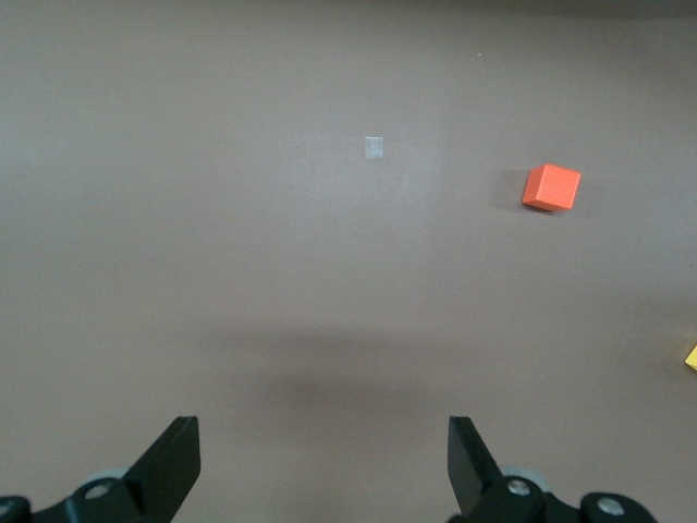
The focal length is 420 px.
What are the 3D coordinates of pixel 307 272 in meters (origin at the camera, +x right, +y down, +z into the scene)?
(-0.063, 0.010, 0.603)

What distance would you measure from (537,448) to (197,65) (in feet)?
2.415

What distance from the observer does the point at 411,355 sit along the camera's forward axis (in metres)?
0.612

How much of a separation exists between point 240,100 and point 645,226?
59.9 centimetres

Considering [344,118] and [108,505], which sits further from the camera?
[344,118]

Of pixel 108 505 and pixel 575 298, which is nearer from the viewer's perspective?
pixel 108 505

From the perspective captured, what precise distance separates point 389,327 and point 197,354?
282 mm

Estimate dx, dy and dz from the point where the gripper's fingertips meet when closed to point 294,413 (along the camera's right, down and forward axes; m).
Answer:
(-0.074, 0.154, 0.455)

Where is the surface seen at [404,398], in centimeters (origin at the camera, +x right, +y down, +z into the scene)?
(7.7, 19.3, 61.7)

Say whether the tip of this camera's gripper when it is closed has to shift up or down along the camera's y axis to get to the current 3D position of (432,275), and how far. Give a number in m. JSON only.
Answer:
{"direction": "up", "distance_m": 0.050}

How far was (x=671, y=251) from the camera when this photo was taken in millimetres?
599

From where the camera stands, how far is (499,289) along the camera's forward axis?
60.5cm

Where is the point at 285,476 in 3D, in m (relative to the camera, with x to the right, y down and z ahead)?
(-0.099, 0.314, 0.627)

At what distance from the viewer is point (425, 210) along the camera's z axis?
1.956 ft

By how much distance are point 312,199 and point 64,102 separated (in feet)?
1.220

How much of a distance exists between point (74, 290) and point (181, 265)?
16.2cm

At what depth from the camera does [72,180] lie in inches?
23.39

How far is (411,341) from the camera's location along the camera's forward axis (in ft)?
2.003

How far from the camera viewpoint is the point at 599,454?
623mm

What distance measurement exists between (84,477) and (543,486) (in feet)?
2.264

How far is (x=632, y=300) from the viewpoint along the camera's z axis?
0.605 meters

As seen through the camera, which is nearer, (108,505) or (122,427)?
(108,505)

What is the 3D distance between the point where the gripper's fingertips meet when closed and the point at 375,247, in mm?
447

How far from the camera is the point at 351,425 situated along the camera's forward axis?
621mm

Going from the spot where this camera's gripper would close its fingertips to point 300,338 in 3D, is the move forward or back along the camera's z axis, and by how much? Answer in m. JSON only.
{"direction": "forward", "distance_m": 0.446}
